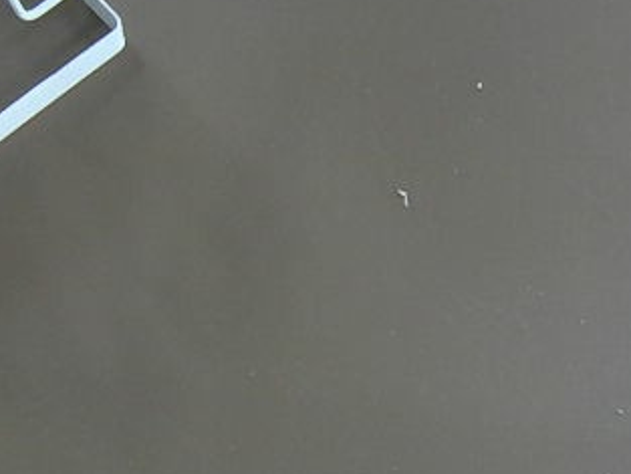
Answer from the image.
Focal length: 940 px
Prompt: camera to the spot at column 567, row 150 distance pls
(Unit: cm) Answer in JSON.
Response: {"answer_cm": 40.0}

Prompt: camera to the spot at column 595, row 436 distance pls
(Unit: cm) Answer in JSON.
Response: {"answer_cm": 36.0}

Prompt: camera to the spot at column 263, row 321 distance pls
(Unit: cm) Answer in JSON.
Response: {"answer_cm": 36.2}

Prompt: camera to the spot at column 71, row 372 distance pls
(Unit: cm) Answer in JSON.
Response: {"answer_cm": 34.9}

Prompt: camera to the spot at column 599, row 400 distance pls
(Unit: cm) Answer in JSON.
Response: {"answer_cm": 36.5}

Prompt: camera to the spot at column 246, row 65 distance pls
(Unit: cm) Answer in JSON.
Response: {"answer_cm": 39.7}

